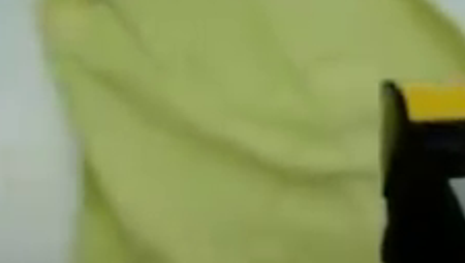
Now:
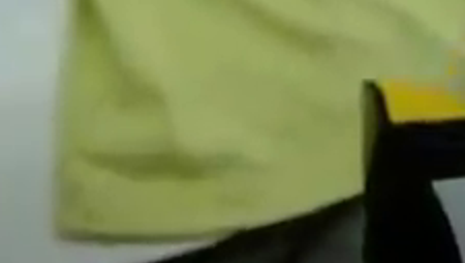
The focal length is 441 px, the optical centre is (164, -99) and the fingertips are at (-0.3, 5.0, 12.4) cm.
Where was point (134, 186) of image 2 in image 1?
out of view
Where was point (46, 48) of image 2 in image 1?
[56, 218]
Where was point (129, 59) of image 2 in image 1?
[134, 227]
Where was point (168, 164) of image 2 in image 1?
out of view
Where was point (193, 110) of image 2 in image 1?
out of view
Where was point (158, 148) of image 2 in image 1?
out of view
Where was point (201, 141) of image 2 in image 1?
out of view
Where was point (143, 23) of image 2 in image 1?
[146, 193]
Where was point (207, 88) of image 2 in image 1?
[211, 242]
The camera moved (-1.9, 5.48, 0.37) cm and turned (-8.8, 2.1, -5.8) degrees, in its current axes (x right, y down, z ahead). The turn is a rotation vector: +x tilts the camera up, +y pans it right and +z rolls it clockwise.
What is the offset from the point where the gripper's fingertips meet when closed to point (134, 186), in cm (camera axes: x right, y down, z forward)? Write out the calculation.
Same point in image 1: out of view, so can't triangulate
Estimated depth ~ 14.7 cm
Right of the camera ~ -1.2 cm
Down from the camera ~ 11.2 cm
Offset = (right, down, depth) - fingertips = (-1.2, 11.2, 14.7) - (-0.3, 5.0, 12.4) = (-0.9, 6.2, 2.3) cm
Would the fingertips close on that exact spot? no
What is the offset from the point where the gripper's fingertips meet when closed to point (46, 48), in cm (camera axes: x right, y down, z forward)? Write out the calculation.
Same point in image 1: (56, 218)
Lens distortion: too large to triangulate
Estimated depth ~ 17.9 cm
Right of the camera ~ -5.1 cm
Down from the camera ~ 6.4 cm
Offset = (right, down, depth) - fingertips = (-5.1, 6.4, 17.9) - (-0.3, 5.0, 12.4) = (-4.8, 1.4, 5.5) cm
Would the fingertips close on that exact spot? no
